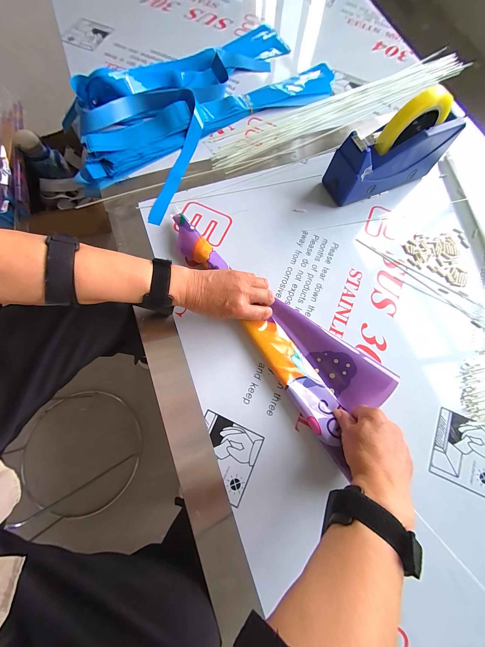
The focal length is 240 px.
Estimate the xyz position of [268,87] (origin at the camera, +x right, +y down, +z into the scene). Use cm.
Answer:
(5.4, -49.3, 49.6)

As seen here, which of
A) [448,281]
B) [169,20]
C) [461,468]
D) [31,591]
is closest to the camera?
[31,591]

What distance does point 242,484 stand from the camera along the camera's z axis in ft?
1.037

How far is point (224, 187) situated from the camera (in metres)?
0.449

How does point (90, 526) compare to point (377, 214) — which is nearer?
point (377, 214)

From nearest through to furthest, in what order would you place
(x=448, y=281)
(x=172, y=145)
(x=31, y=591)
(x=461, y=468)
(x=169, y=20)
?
(x=31, y=591) < (x=461, y=468) < (x=448, y=281) < (x=172, y=145) < (x=169, y=20)

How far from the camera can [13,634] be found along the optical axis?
234mm

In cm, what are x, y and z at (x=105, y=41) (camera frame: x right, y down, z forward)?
(-32.4, -66.7, 55.9)

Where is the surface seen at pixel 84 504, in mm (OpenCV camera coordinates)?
(-472, 539, 705)

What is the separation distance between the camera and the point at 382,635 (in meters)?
0.146

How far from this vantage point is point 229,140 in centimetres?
48.2

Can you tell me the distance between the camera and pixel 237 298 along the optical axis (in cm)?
30.0

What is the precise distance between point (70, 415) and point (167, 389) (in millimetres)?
368

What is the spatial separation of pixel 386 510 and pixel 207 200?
0.486 m

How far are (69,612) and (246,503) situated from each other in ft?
0.699

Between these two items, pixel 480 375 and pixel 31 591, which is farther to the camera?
pixel 480 375

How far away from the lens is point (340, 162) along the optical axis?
1.302ft

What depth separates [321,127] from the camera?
0.498 m

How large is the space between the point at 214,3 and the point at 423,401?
41.14 inches

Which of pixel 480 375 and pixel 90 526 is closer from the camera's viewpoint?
pixel 480 375

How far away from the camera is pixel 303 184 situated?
457 millimetres

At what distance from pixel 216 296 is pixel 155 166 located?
336 millimetres

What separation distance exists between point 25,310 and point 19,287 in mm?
120
